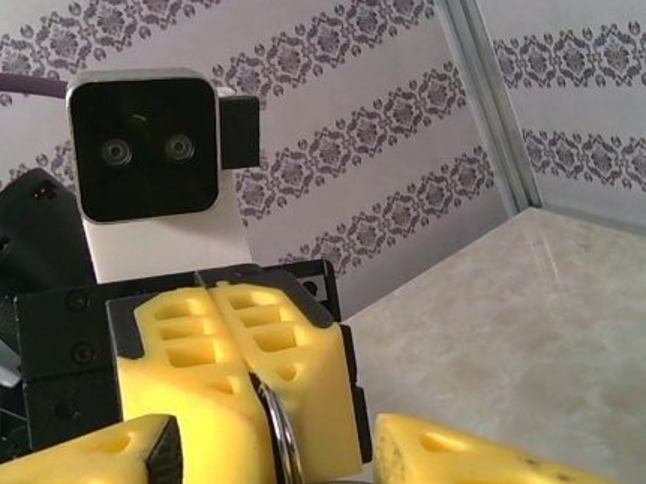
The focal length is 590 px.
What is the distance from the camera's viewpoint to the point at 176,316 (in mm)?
149

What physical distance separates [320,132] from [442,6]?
240 millimetres

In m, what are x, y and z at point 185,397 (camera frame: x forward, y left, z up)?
(0.111, 0.026, -0.029)

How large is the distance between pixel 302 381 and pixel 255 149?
0.092 m

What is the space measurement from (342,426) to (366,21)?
2.412 ft

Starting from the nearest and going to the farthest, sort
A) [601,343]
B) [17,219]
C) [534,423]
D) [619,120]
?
[17,219] → [534,423] → [601,343] → [619,120]

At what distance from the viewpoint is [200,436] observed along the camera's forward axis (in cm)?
10.9

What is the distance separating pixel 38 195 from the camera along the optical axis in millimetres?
235

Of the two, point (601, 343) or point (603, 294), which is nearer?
point (601, 343)

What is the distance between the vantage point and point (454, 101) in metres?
0.853

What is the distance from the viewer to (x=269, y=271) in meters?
0.174

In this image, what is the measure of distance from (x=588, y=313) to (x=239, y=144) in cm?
54.4

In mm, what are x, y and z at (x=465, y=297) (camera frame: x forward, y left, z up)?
(743, -173, -67)

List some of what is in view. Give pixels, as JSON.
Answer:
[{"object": "keyring", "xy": [276, 421]}]

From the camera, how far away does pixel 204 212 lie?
0.186 metres

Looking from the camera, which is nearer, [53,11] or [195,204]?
[195,204]

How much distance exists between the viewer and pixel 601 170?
760 mm

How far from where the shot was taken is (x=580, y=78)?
0.710 metres
